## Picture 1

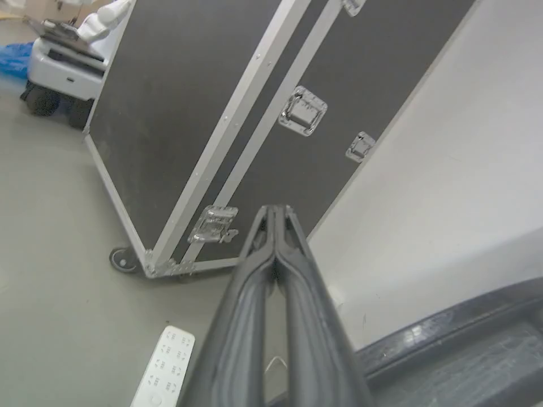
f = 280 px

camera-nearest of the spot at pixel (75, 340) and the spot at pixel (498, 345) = the spot at pixel (498, 345)
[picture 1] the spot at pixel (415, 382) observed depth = 0.13 meters
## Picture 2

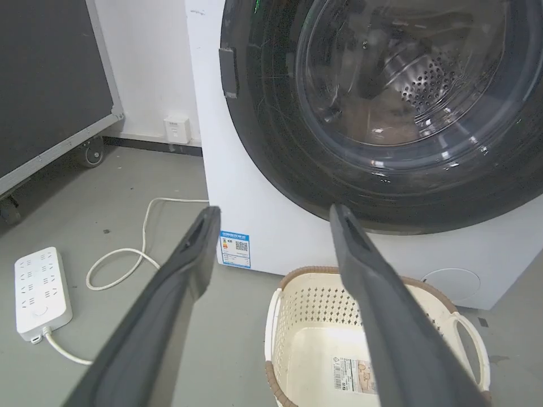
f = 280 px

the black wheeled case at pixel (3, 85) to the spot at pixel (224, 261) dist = 0.74 meters
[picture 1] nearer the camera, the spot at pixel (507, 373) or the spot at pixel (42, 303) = the spot at pixel (507, 373)
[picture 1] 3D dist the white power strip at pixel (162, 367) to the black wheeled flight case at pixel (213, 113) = 0.69 meters
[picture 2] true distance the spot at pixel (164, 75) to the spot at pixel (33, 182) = 0.64 meters
